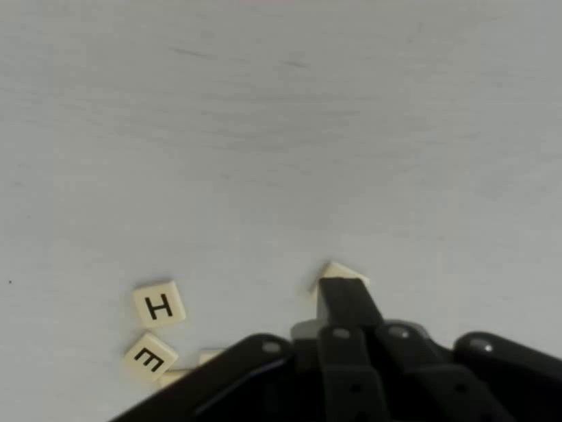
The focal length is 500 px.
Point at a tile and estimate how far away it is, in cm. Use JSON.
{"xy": [157, 303], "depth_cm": 20.9}
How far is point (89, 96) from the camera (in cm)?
17.9
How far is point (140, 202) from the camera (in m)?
0.195
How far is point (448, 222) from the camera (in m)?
0.198
